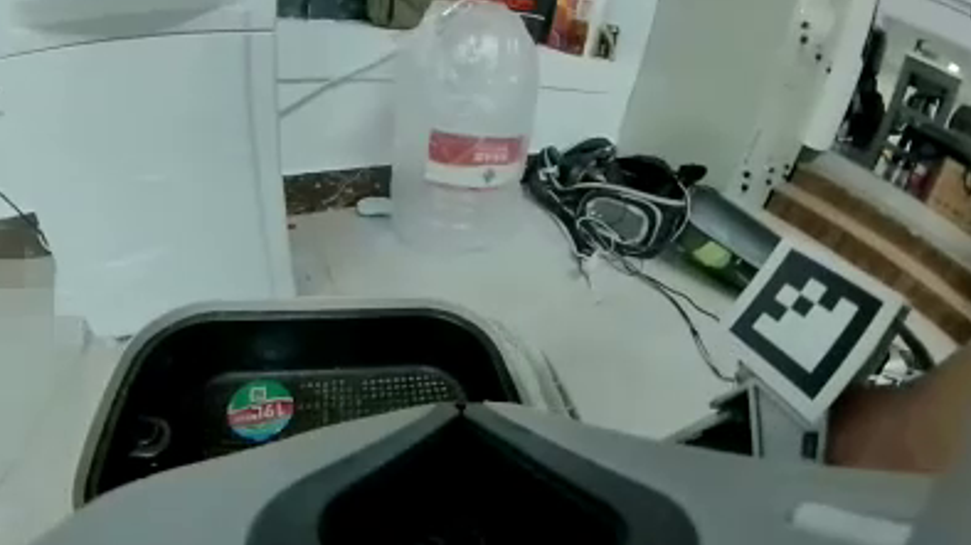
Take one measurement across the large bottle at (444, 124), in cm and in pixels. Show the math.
Physical size ≈ 23.4 cm
Edge pixels: (397, 122), (530, 129)
Size in pixels = √((530 − 397)² + (129 − 122)²) = 133 px
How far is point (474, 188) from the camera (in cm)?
65.3
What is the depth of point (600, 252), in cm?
80.2
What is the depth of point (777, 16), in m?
0.733
